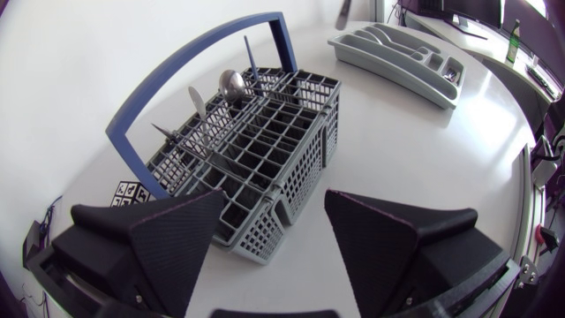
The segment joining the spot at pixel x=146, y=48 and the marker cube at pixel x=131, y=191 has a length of 42.3 cm.
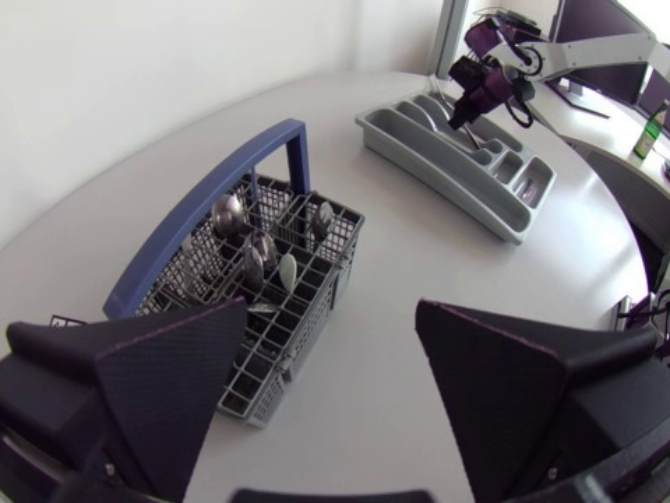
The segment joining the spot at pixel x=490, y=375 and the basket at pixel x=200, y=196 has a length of 17.4 cm.
